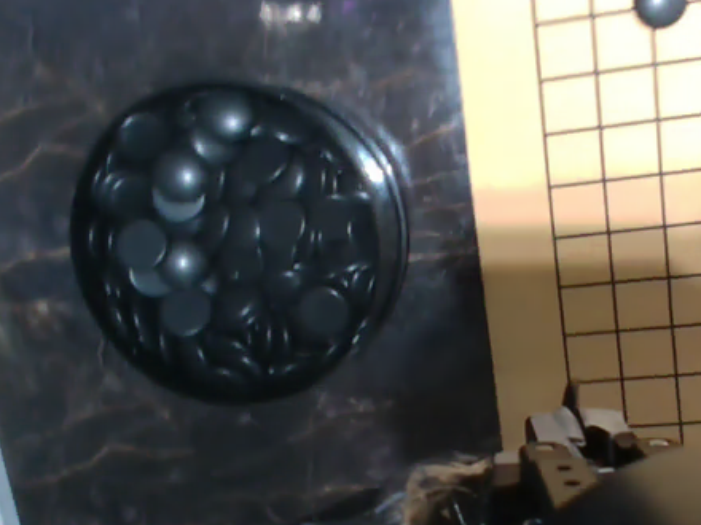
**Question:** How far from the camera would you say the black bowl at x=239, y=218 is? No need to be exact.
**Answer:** roughly 0.29m

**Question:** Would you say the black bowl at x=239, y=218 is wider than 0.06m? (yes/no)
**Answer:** yes

